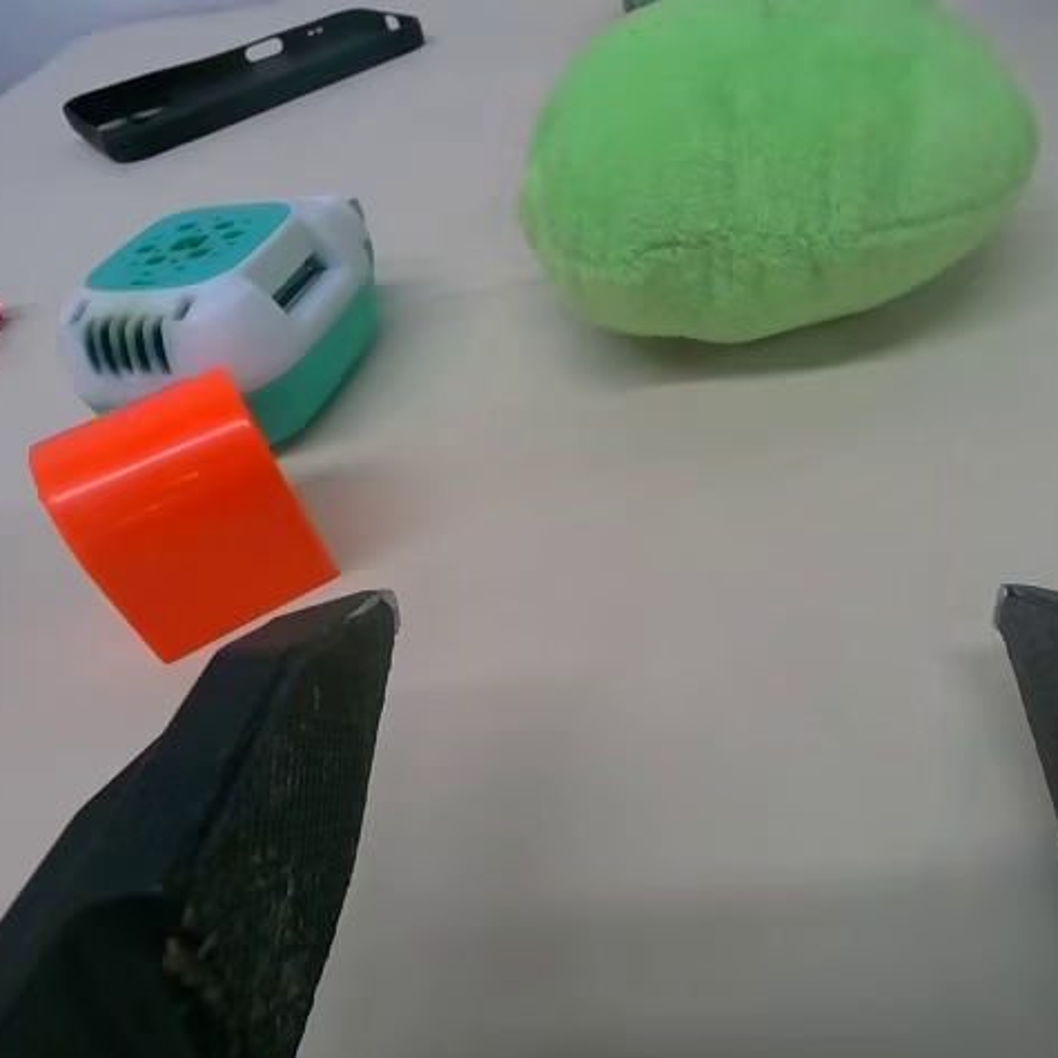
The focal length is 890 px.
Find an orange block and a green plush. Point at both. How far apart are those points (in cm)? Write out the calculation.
Orange block: at (183, 513), depth ≈ 13.7 cm
Green plush: at (782, 157), depth ≈ 14.4 cm
Difference in the image plane ≈ 11.1 cm
Depth difference = 14.4 - 13.7 = 0.7 cm
Distance = √(difference in the image plane² + depth difference²) = √(11.1² + 0.7²) = 11.1 cm
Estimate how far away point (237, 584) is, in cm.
14.7
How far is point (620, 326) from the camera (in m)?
0.165
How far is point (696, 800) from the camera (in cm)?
10.8
